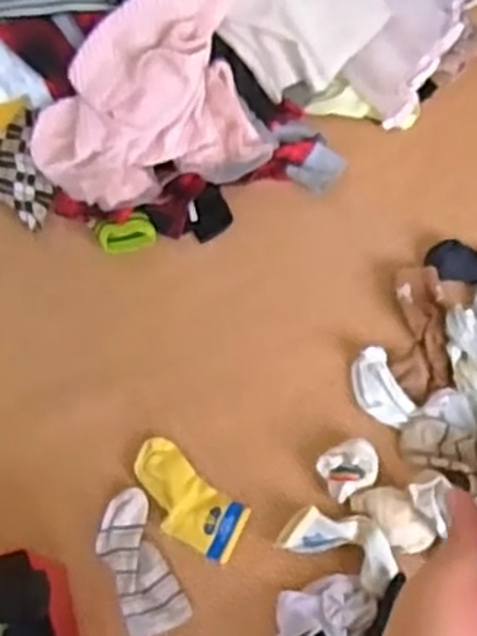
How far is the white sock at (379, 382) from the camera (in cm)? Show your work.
Edge pixels: (358, 353), (400, 428)
True size ≈ 9.6 cm
Size in the image = √((400 − 358)² + (428 − 353)²) = 86 px
Focal length ≈ 820 px
Depth = focal length × true size ÷ size in the image = 820 × 9.6 ÷ 86 = 91.5 cm
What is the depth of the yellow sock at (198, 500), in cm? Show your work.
Edge pixels: (135, 457), (236, 546)
True size ≈ 14.7 cm
Size in the image = √((236 − 135)² + (546 − 457)²) = 135 px
Depth = focal length × true size ÷ size in the image = 820 × 14.7 ÷ 135 = 89.3 cm
